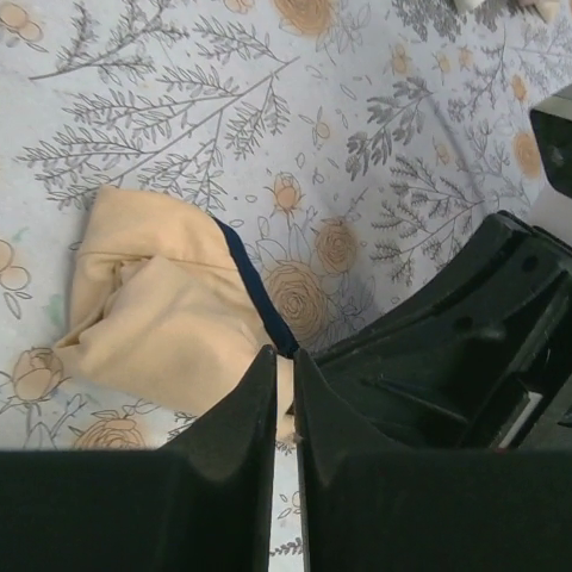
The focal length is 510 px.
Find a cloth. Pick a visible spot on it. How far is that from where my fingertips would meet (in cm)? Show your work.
Where the fingertips would meet: pixel (286, 356), depth ≈ 14.9 cm
Cloth: pixel (163, 340), depth ≈ 17.5 cm
Forward = object depth − fingertip depth = 17.5 − 14.9 = 2.6 cm
Right of the fingertips ≈ -4.2 cm
Down from the fingertips ≈ -0.2 cm
Total distance = √(forward² + right² + down²) = √(2.6² + (-4.2)² + (-0.2)²) = 4.9 cm
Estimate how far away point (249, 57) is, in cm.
25.6
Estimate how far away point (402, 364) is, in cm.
20.5
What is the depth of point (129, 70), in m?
0.22
